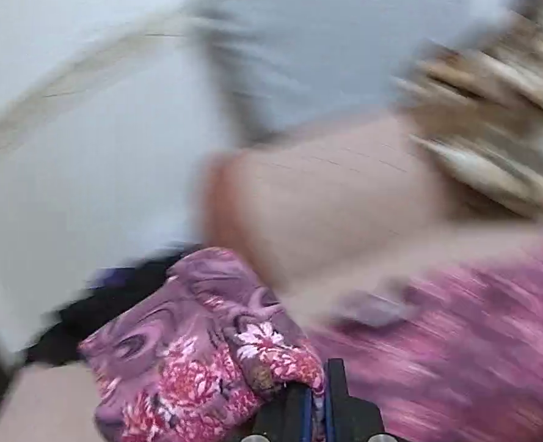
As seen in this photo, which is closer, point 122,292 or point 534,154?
point 534,154

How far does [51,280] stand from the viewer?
884mm

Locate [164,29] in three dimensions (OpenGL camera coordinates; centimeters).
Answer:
(-24.8, 43.3, -74.1)

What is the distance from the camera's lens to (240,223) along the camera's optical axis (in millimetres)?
593

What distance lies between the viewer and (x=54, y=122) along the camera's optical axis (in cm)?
77.3

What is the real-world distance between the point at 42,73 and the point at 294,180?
0.68 m

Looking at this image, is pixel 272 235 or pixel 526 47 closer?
pixel 526 47

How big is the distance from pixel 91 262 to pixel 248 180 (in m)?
0.53

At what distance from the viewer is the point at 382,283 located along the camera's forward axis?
19.46 inches

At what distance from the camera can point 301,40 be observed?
0.66 m

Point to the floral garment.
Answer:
(198, 360)

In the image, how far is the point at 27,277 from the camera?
2.868 feet

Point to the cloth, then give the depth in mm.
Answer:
(534, 348), 255 mm

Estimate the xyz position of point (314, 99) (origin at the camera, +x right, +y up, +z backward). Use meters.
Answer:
(0.077, 0.232, -0.684)

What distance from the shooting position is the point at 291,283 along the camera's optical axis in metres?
0.59

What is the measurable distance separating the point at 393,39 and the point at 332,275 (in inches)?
19.32

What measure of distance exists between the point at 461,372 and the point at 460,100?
0.40m

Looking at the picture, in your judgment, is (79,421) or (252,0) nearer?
(79,421)

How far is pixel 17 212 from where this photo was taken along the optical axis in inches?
32.25
